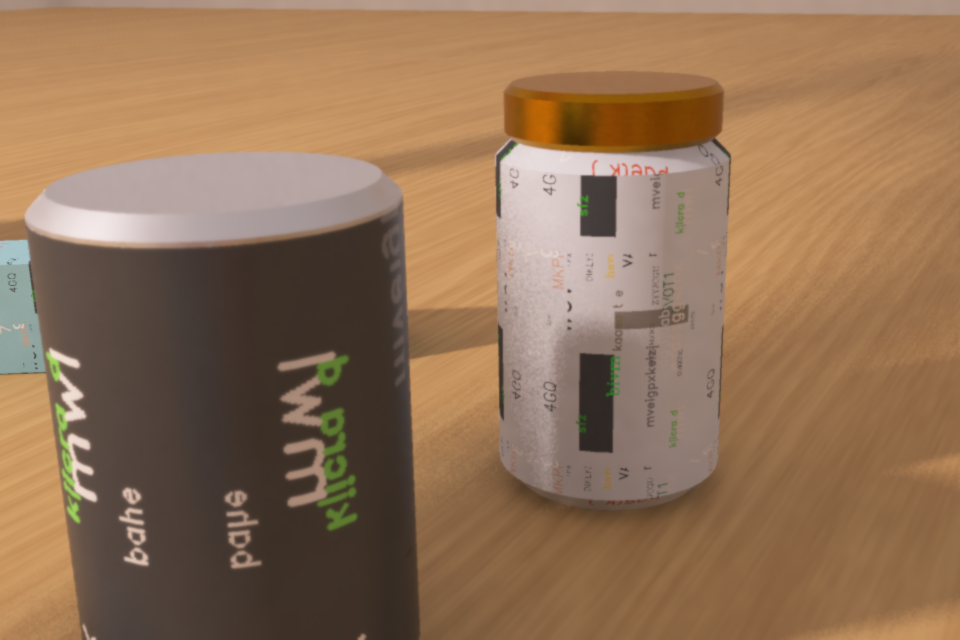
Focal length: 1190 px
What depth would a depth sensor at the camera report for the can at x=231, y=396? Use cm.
21.4
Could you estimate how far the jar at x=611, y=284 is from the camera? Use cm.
31.2
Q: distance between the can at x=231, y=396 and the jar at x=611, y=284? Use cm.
12.8
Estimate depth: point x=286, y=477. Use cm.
22.2
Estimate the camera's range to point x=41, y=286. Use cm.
22.3
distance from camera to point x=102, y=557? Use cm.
23.1
